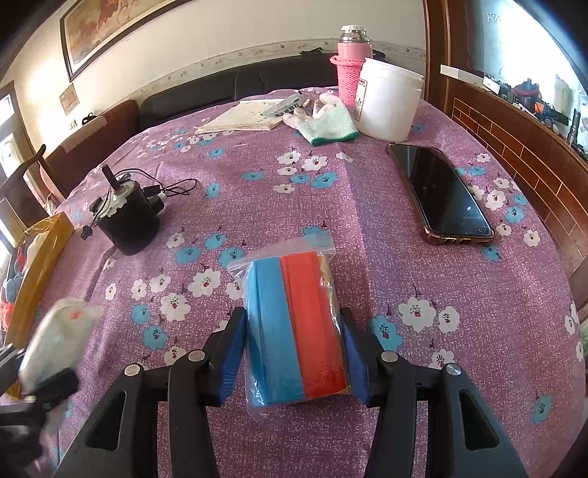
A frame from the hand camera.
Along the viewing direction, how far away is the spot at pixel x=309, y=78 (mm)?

about 1057 millimeters

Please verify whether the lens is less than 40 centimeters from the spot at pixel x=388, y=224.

yes

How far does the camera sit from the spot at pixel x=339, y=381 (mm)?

about 92 millimeters

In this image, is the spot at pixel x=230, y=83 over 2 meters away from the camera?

no

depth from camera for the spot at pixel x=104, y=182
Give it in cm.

about 34.4 centimeters

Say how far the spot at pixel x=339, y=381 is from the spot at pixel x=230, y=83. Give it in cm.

about 157.0 centimeters

